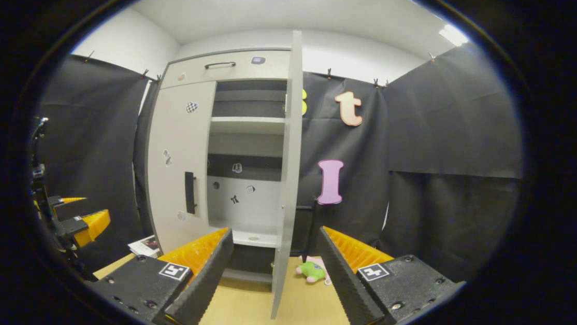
Is distance camera to the books located at (145, 246) smaller than 50 inches? Yes.
what's the real distance the books located at (145, 246) to the small green plush toy located at (312, 271) Around 33.4 inches.
Roughly how far is pixel (305, 155) from pixel (234, 138) in the actual scene? Around 17.3 inches.
The small green plush toy located at (312, 271) is how far from the camera? Around 24.9 inches.
Find the distance between pixel (149, 240) and the camera. Around 21.6 inches.
What's the z-distance of pixel (145, 160) from the camera? Around 16.6 inches.
How much farther off is pixel (305, 155) than pixel (234, 138)? Around 8.6 inches.
